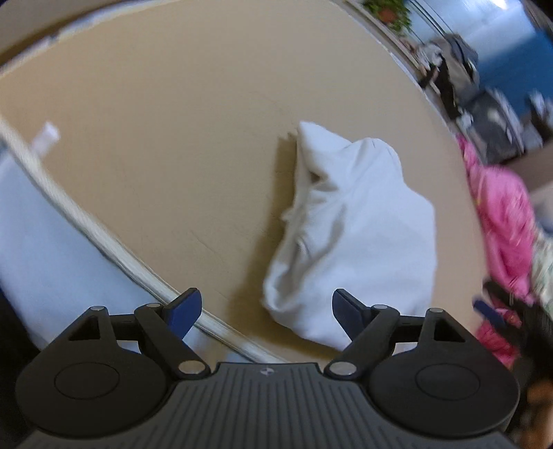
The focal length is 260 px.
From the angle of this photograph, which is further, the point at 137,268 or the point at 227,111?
the point at 227,111

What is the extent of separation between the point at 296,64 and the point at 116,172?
33.5 cm

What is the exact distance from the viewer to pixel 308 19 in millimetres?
500

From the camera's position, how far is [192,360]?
0.206ft

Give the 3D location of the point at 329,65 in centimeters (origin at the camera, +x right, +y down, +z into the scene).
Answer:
(12.0, -33.4, 43.0)

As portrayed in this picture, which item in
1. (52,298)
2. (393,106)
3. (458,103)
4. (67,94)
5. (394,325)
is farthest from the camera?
(458,103)

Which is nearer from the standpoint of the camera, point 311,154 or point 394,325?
point 394,325

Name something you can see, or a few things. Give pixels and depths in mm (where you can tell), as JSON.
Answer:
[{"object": "tan mattress", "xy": [172, 137], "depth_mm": 195}, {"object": "folded white garment", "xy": [356, 235]}, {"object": "pink blanket", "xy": [500, 214]}, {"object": "white sheet", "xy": [41, 241]}]

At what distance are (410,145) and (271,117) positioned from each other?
438 millimetres

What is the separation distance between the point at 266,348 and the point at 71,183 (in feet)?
0.624

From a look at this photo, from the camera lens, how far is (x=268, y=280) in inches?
7.52

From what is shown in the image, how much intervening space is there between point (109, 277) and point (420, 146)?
73.1cm

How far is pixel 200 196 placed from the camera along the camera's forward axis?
19.5 cm

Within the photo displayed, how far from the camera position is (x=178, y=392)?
50 millimetres

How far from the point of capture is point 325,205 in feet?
0.690

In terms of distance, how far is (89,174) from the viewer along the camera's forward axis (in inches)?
5.86

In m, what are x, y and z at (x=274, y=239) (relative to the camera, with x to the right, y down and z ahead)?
(0.005, 0.006, 0.222)

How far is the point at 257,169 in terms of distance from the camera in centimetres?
23.5
